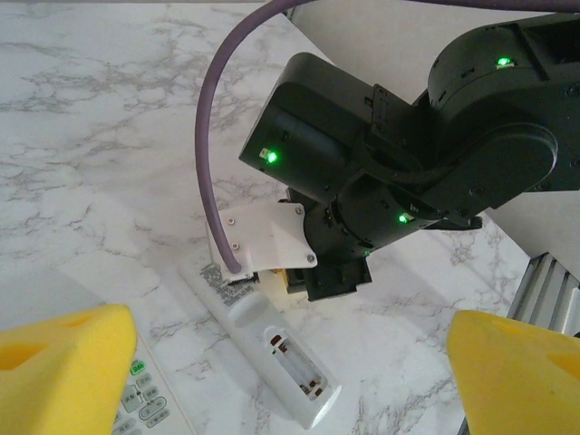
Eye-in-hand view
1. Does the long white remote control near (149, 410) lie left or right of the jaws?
left
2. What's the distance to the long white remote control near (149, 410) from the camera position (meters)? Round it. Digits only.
0.25
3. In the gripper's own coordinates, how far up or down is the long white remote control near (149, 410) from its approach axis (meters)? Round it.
0.17 down
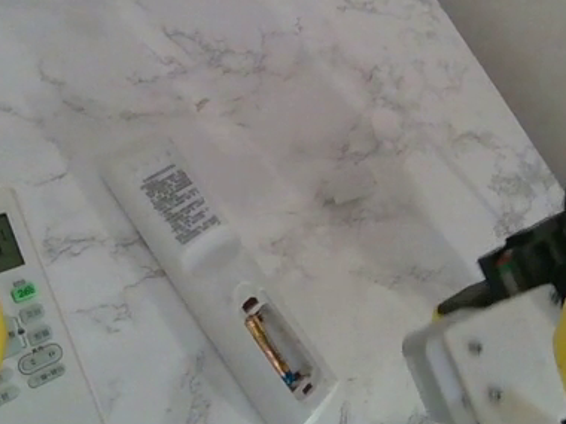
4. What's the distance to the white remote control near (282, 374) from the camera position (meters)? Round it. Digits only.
0.32
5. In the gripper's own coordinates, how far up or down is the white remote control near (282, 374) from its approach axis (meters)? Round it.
0.20 down
